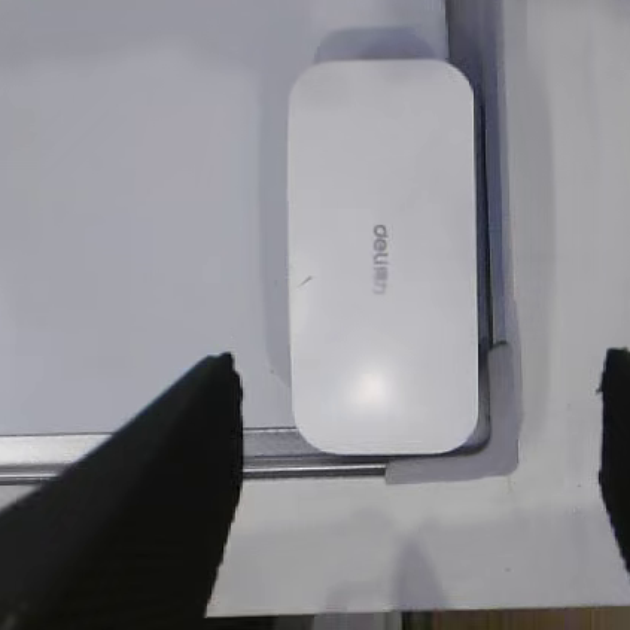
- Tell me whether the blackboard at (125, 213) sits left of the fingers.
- yes
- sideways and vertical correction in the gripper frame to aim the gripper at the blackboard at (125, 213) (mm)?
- 105 millimetres left; 28 millimetres down
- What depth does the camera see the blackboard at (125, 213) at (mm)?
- ~270 millimetres
